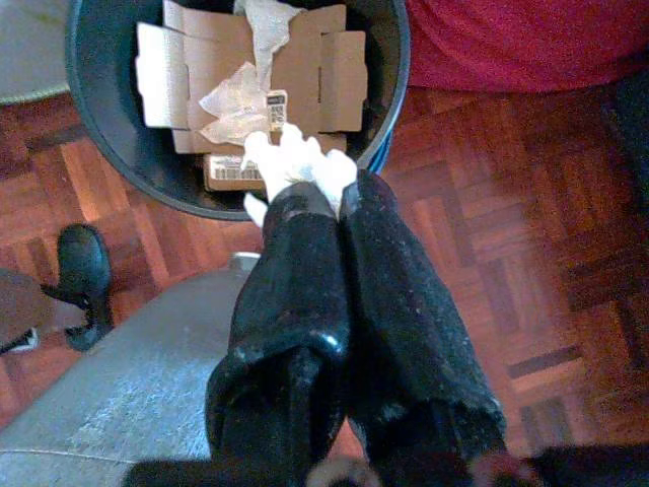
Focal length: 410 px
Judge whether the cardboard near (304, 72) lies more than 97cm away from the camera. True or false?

False

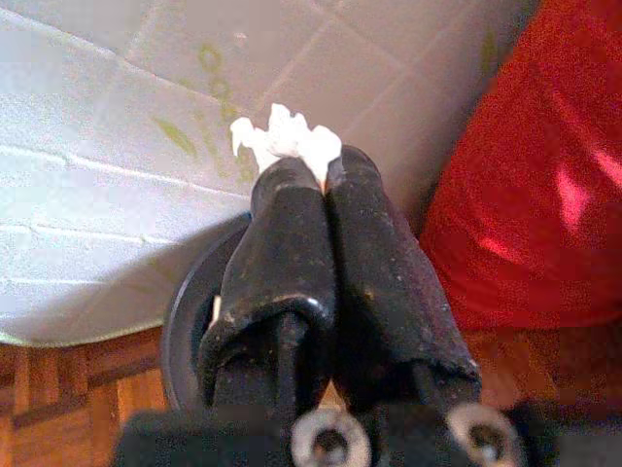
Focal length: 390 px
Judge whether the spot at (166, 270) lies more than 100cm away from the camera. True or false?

False

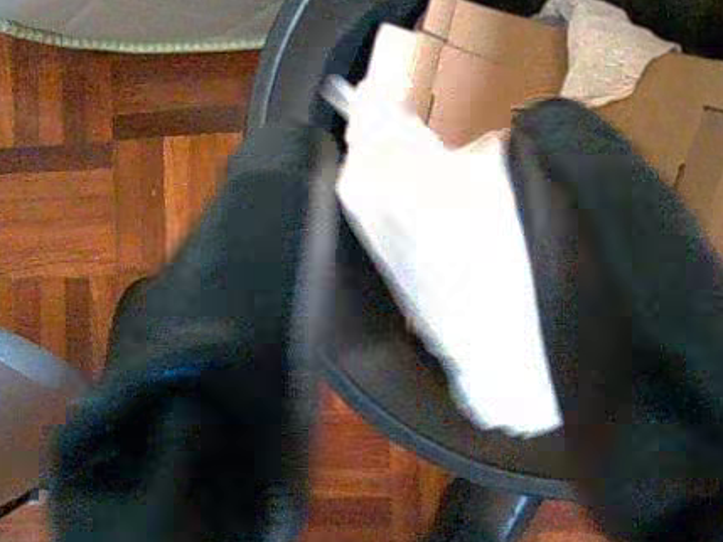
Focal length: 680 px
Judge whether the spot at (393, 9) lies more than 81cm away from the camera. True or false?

False

